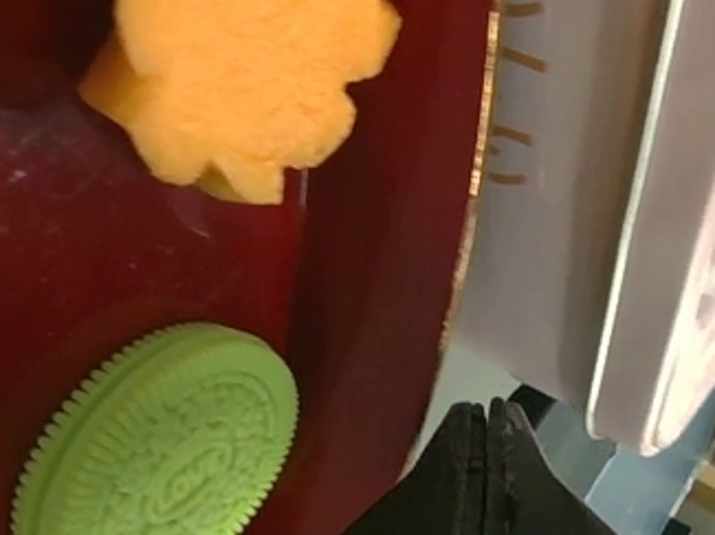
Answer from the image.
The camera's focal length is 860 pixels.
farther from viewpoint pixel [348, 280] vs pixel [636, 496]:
Pixel [636, 496]
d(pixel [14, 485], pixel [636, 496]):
51 centimeters
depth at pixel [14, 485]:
11 centimeters
